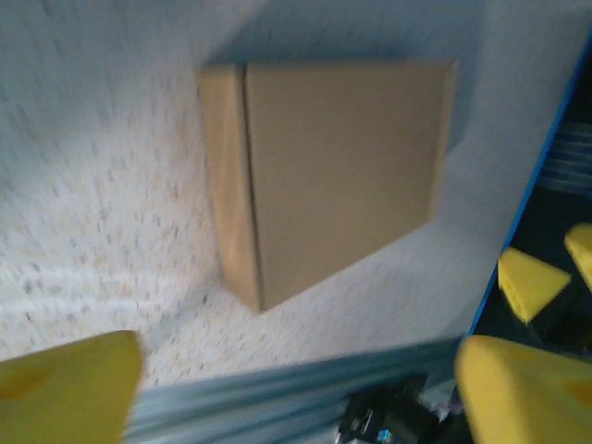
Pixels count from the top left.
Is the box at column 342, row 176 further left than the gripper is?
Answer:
No
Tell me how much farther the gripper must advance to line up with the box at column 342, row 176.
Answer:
About 6.0 in
